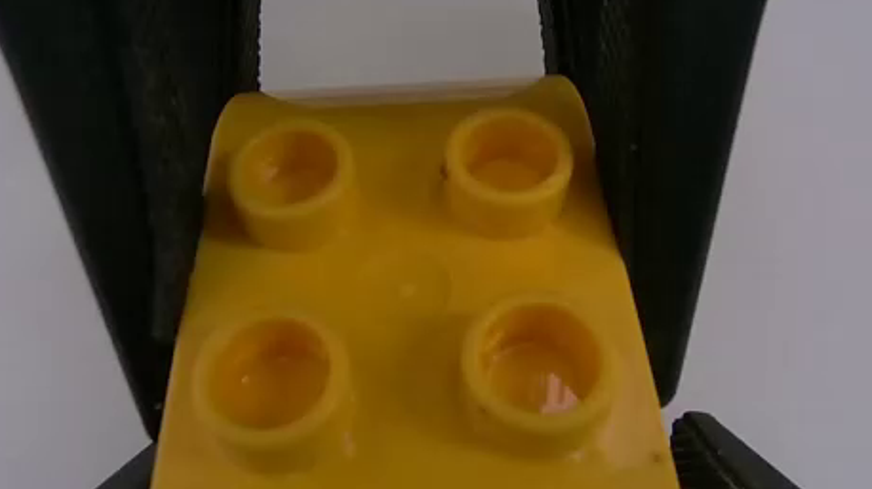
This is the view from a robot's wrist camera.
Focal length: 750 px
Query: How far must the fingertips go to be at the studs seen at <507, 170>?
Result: Roughly 5.2 centimeters.
